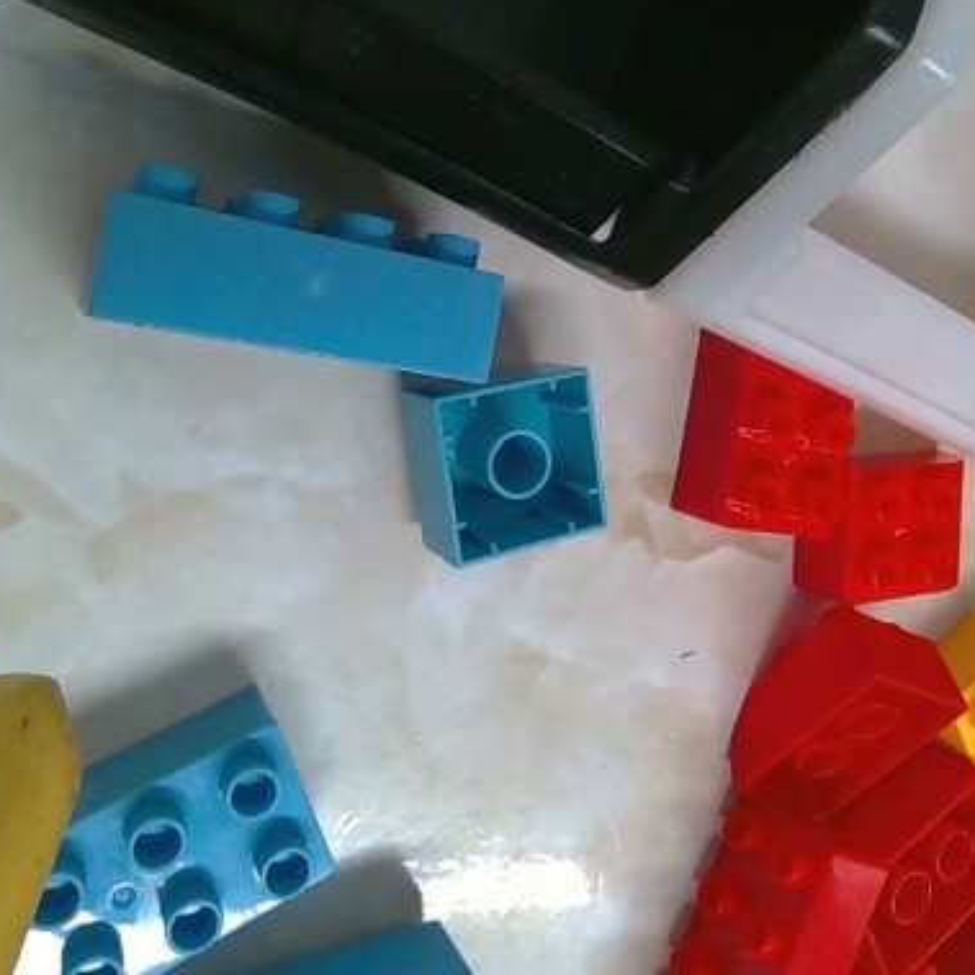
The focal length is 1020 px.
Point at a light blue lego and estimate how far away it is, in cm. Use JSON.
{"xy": [235, 273], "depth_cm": 15.3}
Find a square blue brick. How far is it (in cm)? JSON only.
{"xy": [194, 834], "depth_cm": 16.8}
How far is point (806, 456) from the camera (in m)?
0.222
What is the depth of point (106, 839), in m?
0.162
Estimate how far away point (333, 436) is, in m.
0.194
